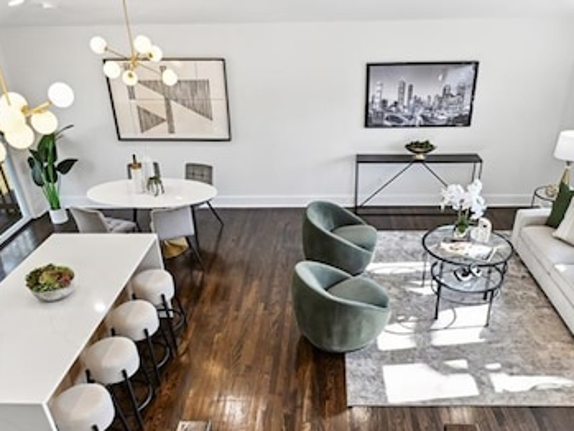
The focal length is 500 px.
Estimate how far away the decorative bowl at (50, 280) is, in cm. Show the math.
Endpoints: (25, 282), (74, 282)
Real size: about 32.8 cm
Size in pixels = 74 - 25 = 49 px
Distance = focal length * real size / size in pixels = 500 * 32.8 / 49 = 334.7 cm
